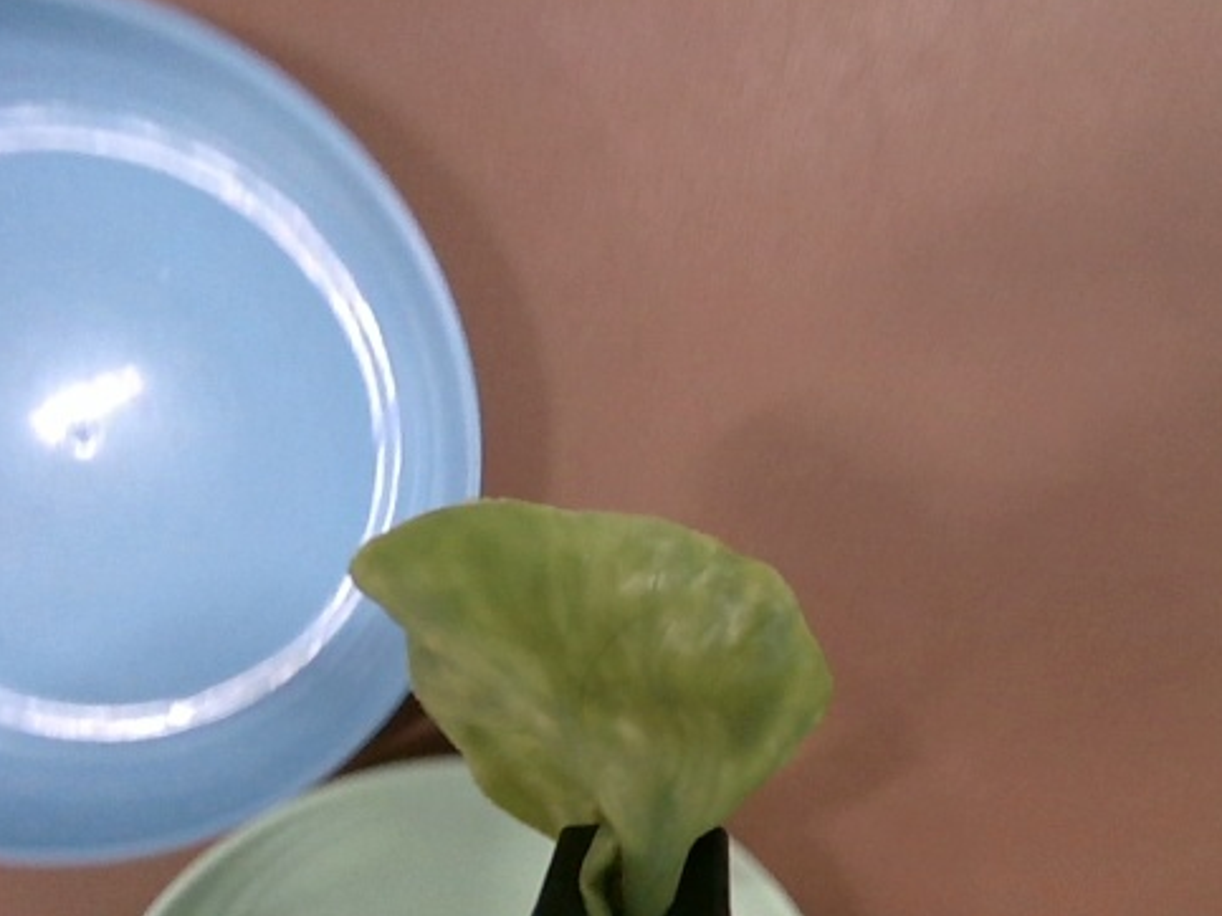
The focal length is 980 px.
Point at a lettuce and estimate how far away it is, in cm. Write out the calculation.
Location: (598, 679)
Edge pixels: (528, 821), (827, 697)
Span in the image = sqrt((827 - 528)^2 + (821 - 697)^2) = 324 px
Physical span: about 4.9 cm
Distance = focal length * physical span / span in the image = 980 * 4.9 / 324 = 14.8 cm
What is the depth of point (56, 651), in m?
0.241
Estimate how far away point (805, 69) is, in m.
0.236
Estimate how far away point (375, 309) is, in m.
0.227
